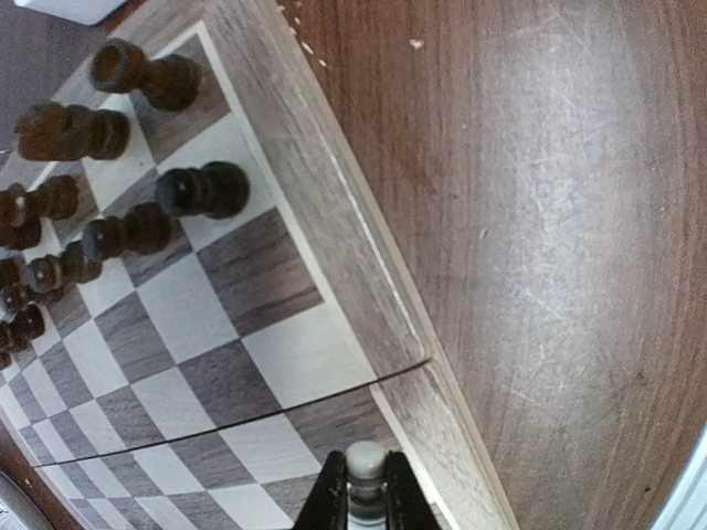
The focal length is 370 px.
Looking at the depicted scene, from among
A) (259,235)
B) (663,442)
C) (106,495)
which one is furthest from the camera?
(106,495)

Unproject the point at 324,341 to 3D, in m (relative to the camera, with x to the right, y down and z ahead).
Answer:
(-0.011, 0.019, 0.105)

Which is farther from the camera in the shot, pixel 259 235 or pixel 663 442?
pixel 663 442

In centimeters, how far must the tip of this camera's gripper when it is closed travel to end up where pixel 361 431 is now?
2.0

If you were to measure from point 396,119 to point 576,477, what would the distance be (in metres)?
0.17

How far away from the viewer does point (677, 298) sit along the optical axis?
0.11 metres

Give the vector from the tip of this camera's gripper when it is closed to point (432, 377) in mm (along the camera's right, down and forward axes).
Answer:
(19, -24, 12)

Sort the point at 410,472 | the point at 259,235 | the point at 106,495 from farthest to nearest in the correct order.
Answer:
the point at 106,495 → the point at 259,235 → the point at 410,472

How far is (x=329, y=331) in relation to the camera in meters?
0.10

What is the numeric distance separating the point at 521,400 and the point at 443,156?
0.313 ft

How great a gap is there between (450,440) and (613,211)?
9.5 cm

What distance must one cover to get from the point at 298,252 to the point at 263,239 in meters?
0.01

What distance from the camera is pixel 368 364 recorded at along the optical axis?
0.346 ft

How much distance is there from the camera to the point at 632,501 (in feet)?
0.46

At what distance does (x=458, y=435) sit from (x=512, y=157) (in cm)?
9.0

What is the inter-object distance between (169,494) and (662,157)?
25.1 centimetres

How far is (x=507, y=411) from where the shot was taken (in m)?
0.13

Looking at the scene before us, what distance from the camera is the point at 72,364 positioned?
127mm

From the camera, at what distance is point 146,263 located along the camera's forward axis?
0.11 m

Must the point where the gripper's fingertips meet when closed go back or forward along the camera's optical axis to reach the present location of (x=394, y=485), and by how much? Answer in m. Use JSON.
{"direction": "back", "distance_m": 0.019}

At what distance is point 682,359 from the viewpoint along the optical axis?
0.383ft

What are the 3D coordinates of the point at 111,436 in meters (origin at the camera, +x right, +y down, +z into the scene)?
(-0.118, 0.075, 0.135)

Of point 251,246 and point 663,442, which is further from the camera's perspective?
point 663,442

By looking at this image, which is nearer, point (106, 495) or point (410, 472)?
point (410, 472)

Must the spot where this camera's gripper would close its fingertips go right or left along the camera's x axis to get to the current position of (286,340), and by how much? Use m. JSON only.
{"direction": "left", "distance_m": 0.024}

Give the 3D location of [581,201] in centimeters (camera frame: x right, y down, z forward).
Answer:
(7.3, -2.5, 10.9)

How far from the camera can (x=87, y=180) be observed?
0.10 m
